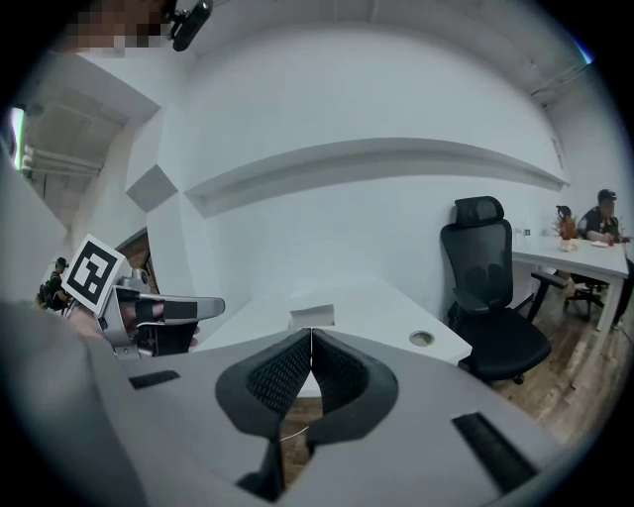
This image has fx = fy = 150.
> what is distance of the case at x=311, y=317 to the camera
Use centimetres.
45.5 cm
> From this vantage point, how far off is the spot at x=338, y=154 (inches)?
21.1 in
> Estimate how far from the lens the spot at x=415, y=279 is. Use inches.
25.7 in
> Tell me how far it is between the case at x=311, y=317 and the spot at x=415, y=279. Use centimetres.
54.5 cm
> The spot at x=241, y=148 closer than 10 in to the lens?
no
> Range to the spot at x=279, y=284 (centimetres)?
69.1 cm
